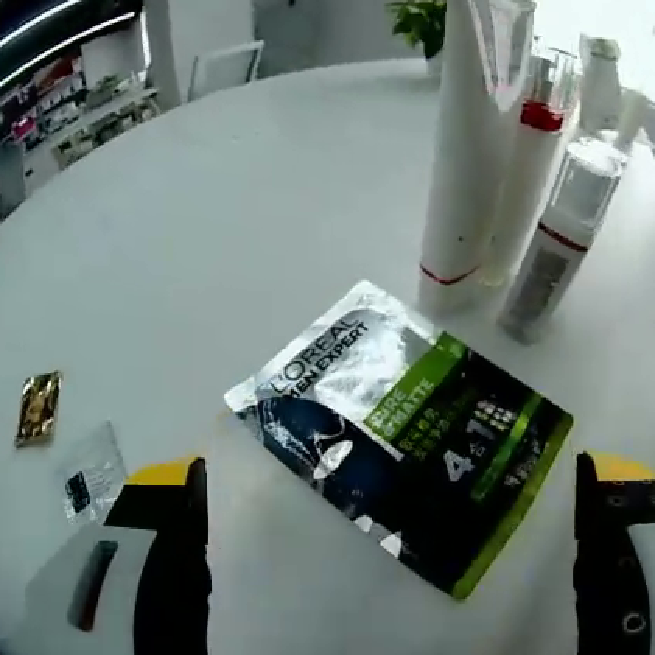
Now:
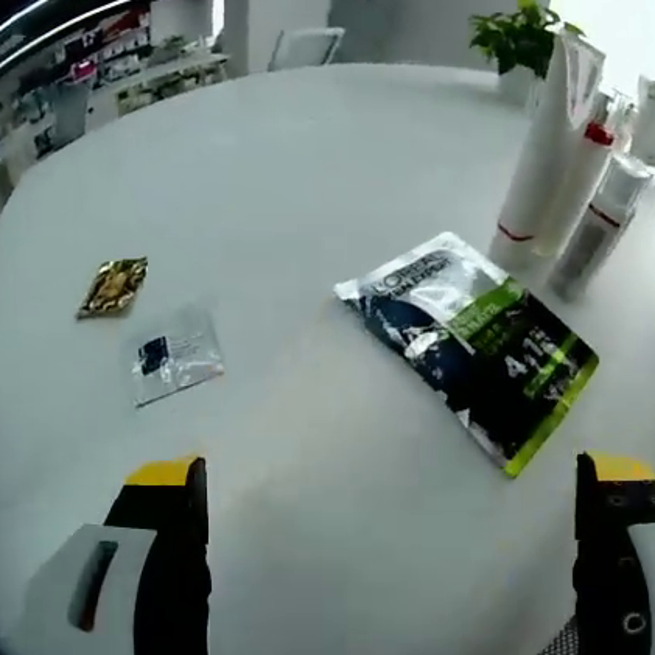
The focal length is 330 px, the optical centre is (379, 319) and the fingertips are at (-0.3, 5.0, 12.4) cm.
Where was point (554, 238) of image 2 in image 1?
[502, 262]
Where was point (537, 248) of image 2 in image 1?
[483, 277]
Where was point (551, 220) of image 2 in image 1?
[491, 243]
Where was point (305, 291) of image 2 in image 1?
[206, 394]
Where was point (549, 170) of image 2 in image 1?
[475, 181]
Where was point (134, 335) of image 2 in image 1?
[60, 466]
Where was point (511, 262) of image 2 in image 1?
[446, 307]
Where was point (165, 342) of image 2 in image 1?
[83, 478]
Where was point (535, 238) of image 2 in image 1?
[475, 271]
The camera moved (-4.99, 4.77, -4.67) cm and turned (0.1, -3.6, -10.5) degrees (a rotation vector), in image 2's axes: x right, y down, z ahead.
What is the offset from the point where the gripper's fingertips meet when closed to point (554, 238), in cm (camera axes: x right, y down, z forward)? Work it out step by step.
Match in image 1: (502, 262)
Lens distortion: too large to triangulate
Depth by eye: about 24.8 cm
Right of the camera: about 14.9 cm
Down from the camera: about -6.9 cm
From the fingertips = (right, down, depth) - fingertips = (14.9, -6.9, 24.8) - (-0.3, 5.0, 12.4) = (15.2, -11.9, 12.4) cm
Between the fingers? no
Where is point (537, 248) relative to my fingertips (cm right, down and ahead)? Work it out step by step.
Match in image 1: (483, 277)
Lens distortion: too large to triangulate
Depth by eye: about 26.3 cm
Right of the camera: about 13.9 cm
Down from the camera: about -6.3 cm
From the fingertips = (right, down, depth) - fingertips = (13.9, -6.3, 26.3) - (-0.3, 5.0, 12.4) = (14.2, -11.3, 13.9) cm
Between the fingers? no
